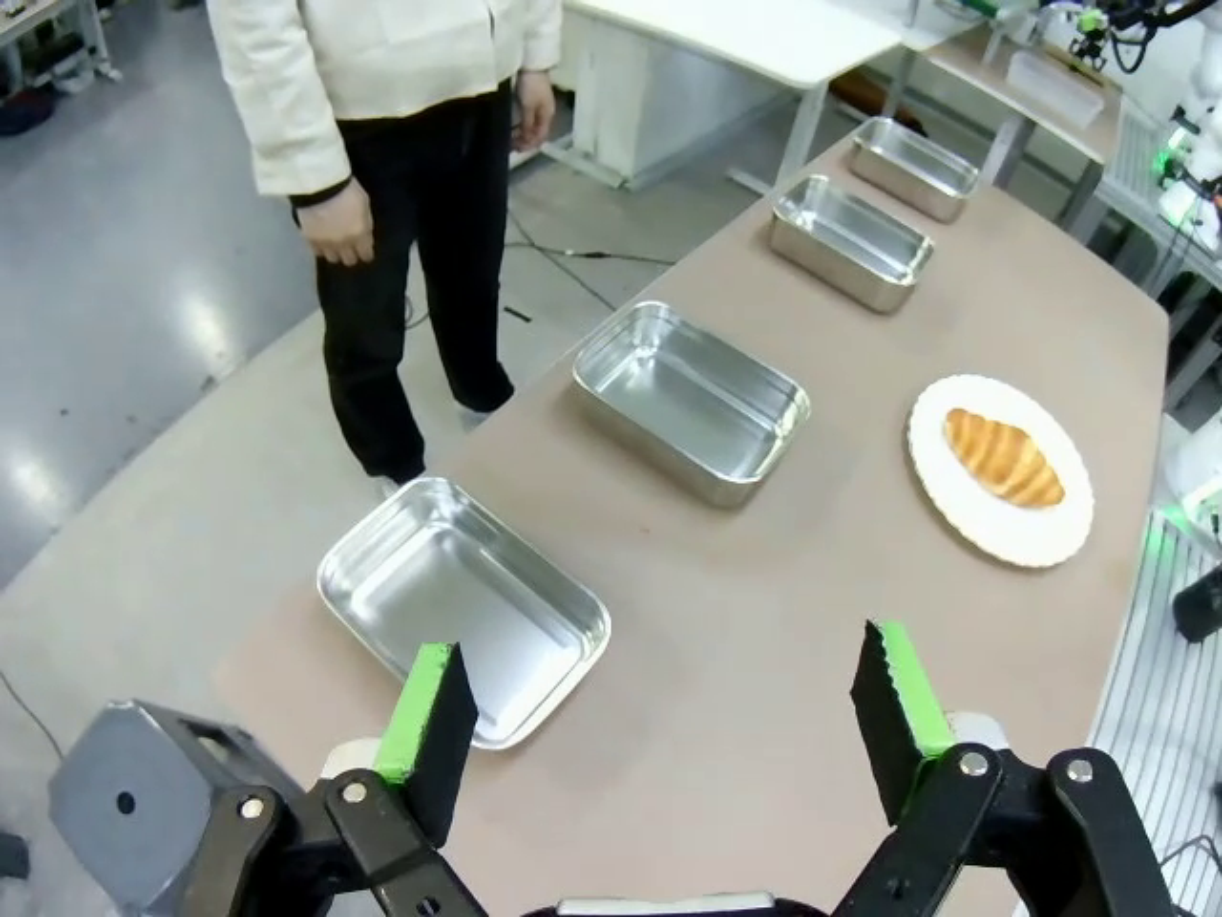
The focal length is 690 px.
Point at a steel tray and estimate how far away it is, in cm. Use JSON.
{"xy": [701, 409], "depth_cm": 61.1}
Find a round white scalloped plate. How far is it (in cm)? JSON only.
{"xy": [1020, 535], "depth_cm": 56.8}
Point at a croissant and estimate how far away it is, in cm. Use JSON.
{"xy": [995, 449], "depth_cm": 59.1}
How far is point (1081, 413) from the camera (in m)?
0.68
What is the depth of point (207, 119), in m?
2.38
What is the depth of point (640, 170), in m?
2.25
